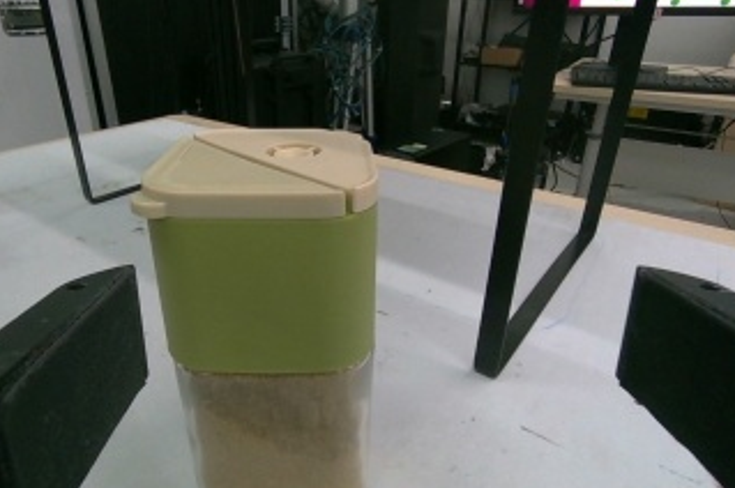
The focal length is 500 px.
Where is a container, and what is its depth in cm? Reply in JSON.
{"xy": [254, 201], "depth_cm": 11.4}
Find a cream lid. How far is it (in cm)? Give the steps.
Location: (238, 173)
Endpoints: (146, 173), (376, 173)
Apparent span = 376 - 146 = 230 px
Physical span ≈ 5.8 cm
Distance = focal length × physical span / apparent span = 500 × 5.8 / 230 = 12.6 cm
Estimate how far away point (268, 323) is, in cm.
12.9
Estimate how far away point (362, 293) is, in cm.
13.1
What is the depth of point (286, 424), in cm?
14.7
